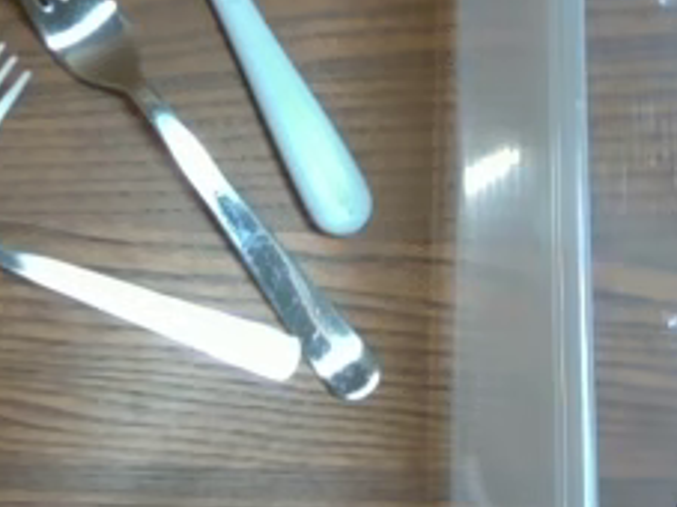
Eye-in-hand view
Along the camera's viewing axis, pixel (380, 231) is 32.6 cm out.
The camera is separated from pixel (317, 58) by 33.0 cm.
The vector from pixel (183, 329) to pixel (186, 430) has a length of 3.1 cm.
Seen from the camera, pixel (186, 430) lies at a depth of 29.8 cm.
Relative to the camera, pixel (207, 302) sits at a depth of 30.6 cm.
